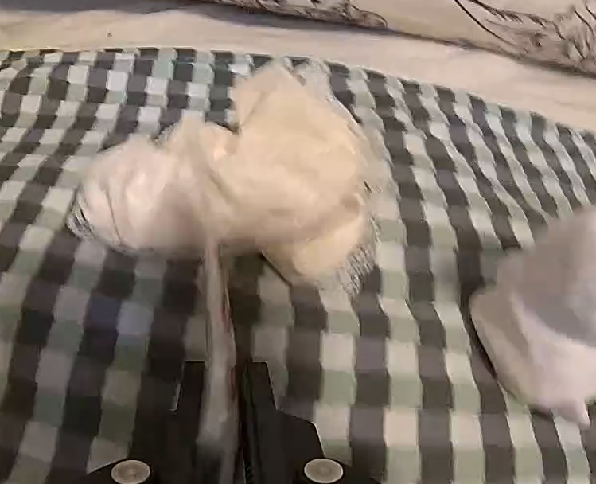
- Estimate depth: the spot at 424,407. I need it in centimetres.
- 12.6 cm
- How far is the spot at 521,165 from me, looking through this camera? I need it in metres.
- 0.213 m
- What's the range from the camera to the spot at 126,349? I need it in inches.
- 4.8 in
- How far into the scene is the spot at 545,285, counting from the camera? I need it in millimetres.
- 118 mm
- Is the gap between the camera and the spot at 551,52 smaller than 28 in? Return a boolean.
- True
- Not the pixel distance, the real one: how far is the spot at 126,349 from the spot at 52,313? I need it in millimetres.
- 25 mm
